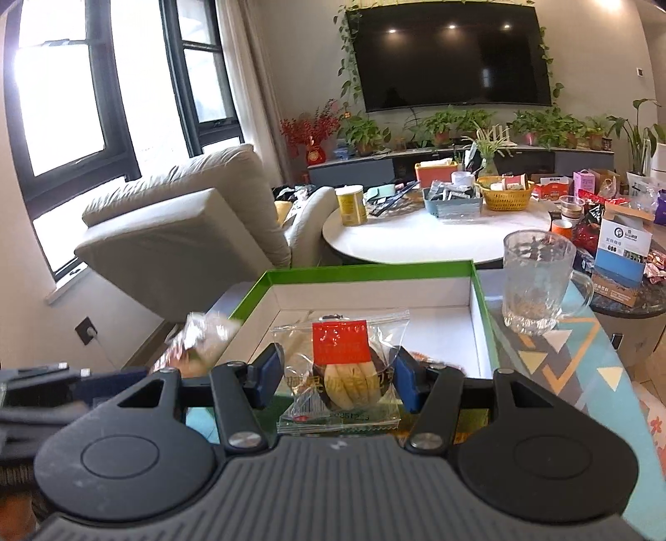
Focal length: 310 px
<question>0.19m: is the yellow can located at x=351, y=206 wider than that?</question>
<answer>nope</answer>
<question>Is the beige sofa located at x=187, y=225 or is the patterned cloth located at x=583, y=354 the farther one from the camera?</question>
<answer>Between the beige sofa located at x=187, y=225 and the patterned cloth located at x=583, y=354, the one lying at greater depth is the beige sofa.</answer>
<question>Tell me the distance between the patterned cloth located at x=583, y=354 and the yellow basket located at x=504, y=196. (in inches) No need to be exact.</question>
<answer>A string stretched from the patterned cloth located at x=583, y=354 to the yellow basket located at x=504, y=196 would measure 28in.</answer>
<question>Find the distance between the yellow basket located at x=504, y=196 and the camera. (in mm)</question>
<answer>In camera coordinates, the yellow basket located at x=504, y=196 has a depth of 825mm.</answer>
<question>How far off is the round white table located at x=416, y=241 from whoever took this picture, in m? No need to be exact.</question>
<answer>The camera is separated from the round white table located at x=416, y=241 by 0.78m.</answer>
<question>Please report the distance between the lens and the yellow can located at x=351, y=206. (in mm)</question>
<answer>The yellow can located at x=351, y=206 lies at roughly 949mm from the camera.</answer>
